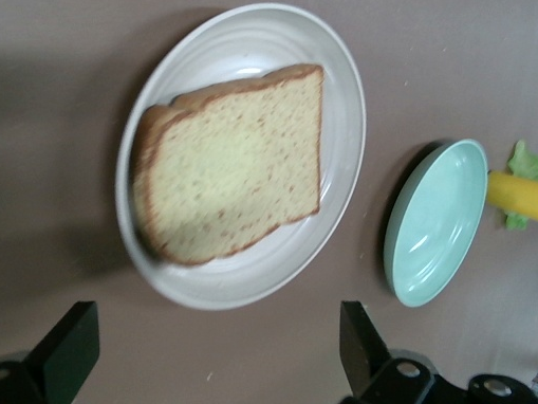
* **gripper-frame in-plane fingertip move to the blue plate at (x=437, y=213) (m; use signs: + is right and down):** (0.242, 0.038)
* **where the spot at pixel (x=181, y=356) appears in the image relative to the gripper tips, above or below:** below
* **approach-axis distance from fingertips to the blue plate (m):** 0.331
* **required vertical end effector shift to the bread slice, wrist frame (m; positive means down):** -0.052
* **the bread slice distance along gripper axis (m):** 0.095
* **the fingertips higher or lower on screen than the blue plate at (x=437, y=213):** lower
